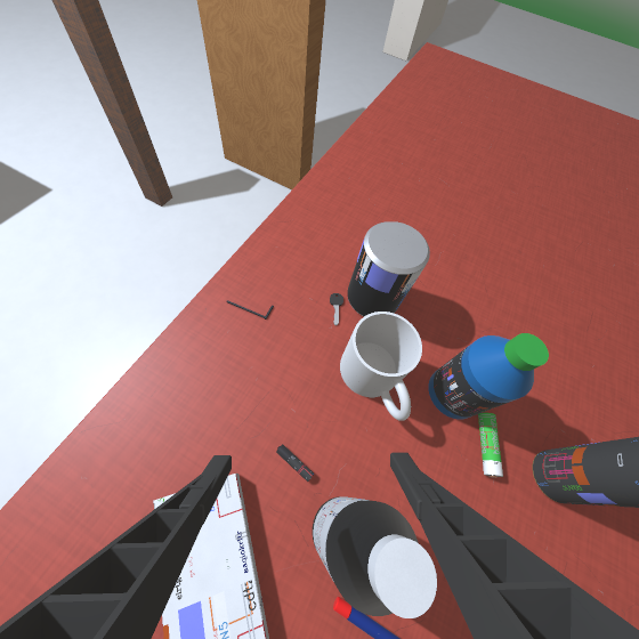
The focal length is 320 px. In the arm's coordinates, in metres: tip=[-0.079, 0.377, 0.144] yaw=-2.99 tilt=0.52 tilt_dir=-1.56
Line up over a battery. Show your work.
Battery: pixel (294, 462)
Going straight down, the gripper lands at: (295, 476)
Offset right in the image ≈ -0.001 m
Offset up in the image ≈ 0.012 m
Image right, in the arm's axes = (cos(yaw), sin(yaw)) = (cos(-2.99), sin(-2.99)) = (-0.989, -0.151)
Image up, in the arm's axes = (-sin(yaw), cos(yaw)) = (0.151, -0.989)
Move = offset right * image right + offset up * image up = -0.001 * (-0.989, -0.151) + 0.012 * (0.151, -0.989) = (0.003, -0.012) m
Goal = tip + move = (-0.079, 0.377) + (0.003, -0.012) = (-0.076, 0.365) m
Distance to move = sqrt(0.003^2 + (-0.012)^2) = 0.012 m
Lined up already (within 0.02 m)? 0.012 < 0.02, so yes
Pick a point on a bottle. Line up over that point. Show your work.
Bottle: pixel (388, 561)
Going straight down, the gripper lands at: (295, 476)
Offset right in the image ≈ 0.039 m
Offset up in the image ≈ -0.042 m
Image right, in the arm's axes = (cos(yaw), sin(yaw)) = (cos(-2.99), sin(-2.99)) = (-0.989, -0.151)
Image up, in the arm's axes = (-sin(yaw), cos(yaw)) = (0.151, -0.989)
Move = offset right * image right + offset up * image up = 0.039 * (-0.989, -0.151) + (-0.042) * (0.151, -0.989) = (-0.045, 0.036) m
Goal = tip + move = (-0.079, 0.377) + (-0.045, 0.036) = (-0.124, 0.413) m
Distance to move = sqrt((-0.045)^2 + 0.036^2) = 0.058 m
Lined up already (within 0.02 m)? 0.058 >= 0.02, so no
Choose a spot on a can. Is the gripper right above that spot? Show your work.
Can: pixel (387, 267)
Going straight down, the gripper lands at: (295, 476)
Offset right in the image ≈ 0.088 m
Offset up in the image ≈ 0.191 m
Image right, in the arm's axes = (cos(yaw), sin(yaw)) = (cos(-2.99), sin(-2.99)) = (-0.989, -0.151)
Image up, in the arm's axes = (-sin(yaw), cos(yaw)) = (0.151, -0.989)
Move = offset right * image right + offset up * image up = 0.088 * (-0.989, -0.151) + 0.191 * (0.151, -0.989) = (-0.058, -0.202) m
Goal = tip + move = (-0.079, 0.377) + (-0.058, -0.202) = (-0.137, 0.175) m
Distance to move = sqrt((-0.058)^2 + (-0.202)^2) = 0.210 m
Lined up (within 0.02 m)? 0.210 >= 0.02, so no
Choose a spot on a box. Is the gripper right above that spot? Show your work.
Box: pixel (218, 577)
Going straight down, the gripper lands at: (295, 476)
Offset right in the image ≈ -0.063 m
Offset up in the image ≈ -0.076 m
Image right, in the arm's axes = (cos(yaw), sin(yaw)) = (cos(-2.99), sin(-2.99)) = (-0.989, -0.151)
Image up, in the arm's axes = (-sin(yaw), cos(yaw)) = (0.151, -0.989)
Move = offset right * image right + offset up * image up = -0.063 * (-0.989, -0.151) + (-0.076) * (0.151, -0.989) = (0.051, 0.085) m
Goal = tip + move = (-0.079, 0.377) + (0.051, 0.085) = (-0.028, 0.462) m
Distance to move = sqrt(0.051^2 + 0.085^2) = 0.099 m
Lined up (within 0.02 m)? 0.099 >= 0.02, so no
